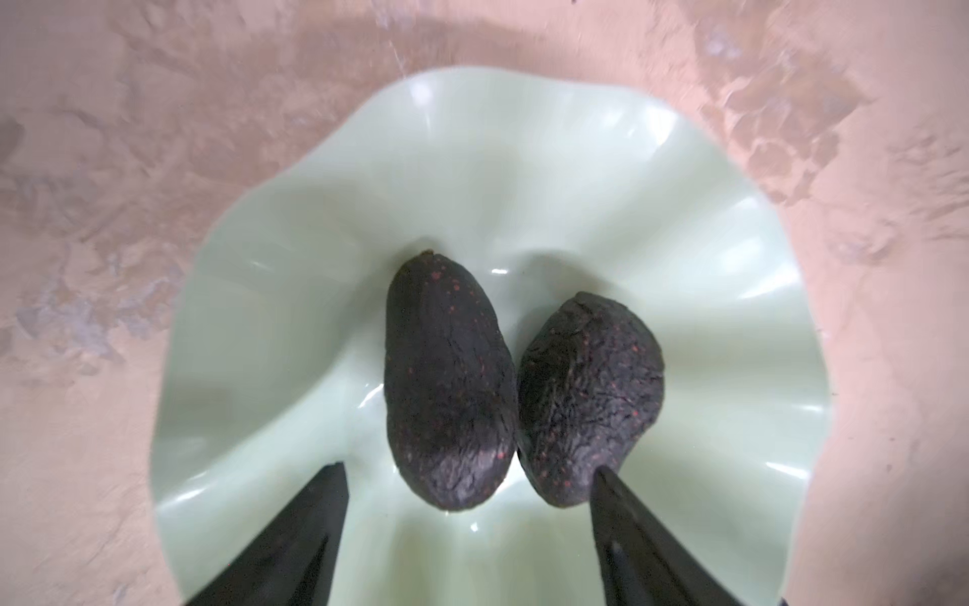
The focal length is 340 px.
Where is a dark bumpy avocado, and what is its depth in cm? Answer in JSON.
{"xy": [590, 373], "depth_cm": 13.0}
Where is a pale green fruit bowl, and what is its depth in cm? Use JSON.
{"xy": [560, 184], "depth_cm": 13.0}
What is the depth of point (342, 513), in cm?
9.4
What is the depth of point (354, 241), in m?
0.12
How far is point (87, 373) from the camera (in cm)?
15.0
